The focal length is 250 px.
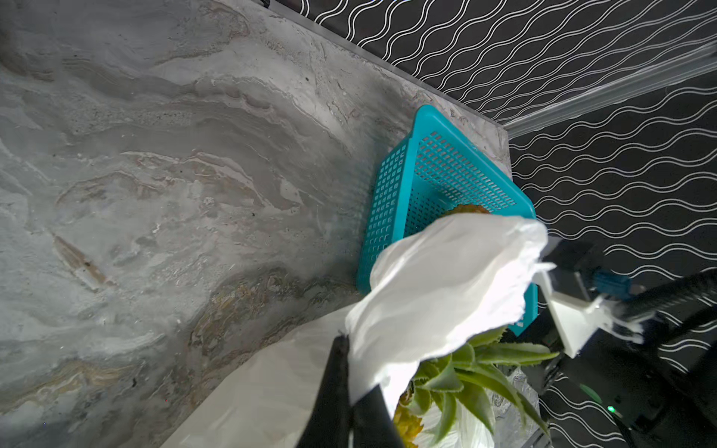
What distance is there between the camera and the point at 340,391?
0.07 m

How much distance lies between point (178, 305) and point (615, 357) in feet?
1.31

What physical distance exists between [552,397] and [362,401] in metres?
0.87

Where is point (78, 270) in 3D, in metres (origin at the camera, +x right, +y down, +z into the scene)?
(-0.214, 0.042, 0.194)

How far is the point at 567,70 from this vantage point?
1.713 ft

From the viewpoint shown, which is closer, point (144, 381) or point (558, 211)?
point (144, 381)

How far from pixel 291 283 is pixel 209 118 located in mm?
188

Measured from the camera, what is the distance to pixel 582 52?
0.47m

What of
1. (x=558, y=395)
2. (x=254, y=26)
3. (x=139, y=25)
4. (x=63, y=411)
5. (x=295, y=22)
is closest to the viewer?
(x=63, y=411)

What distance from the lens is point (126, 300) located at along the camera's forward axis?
208mm

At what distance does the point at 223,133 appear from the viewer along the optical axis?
267mm

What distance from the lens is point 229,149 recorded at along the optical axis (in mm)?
268

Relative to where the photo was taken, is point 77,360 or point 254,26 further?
point 254,26

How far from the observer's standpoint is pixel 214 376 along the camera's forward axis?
238 mm

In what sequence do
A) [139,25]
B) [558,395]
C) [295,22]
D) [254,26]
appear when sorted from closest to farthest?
[139,25]
[254,26]
[295,22]
[558,395]

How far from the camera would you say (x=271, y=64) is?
309mm

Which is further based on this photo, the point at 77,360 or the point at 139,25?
the point at 139,25

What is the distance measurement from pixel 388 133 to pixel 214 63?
0.852ft

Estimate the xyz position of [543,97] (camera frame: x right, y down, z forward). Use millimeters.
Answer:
(467, -266, 615)

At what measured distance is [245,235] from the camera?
26.8 cm

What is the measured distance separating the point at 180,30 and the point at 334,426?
34.0 centimetres

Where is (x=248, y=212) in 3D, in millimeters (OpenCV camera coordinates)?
(-114, -1, 273)

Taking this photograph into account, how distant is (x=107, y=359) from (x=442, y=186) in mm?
473
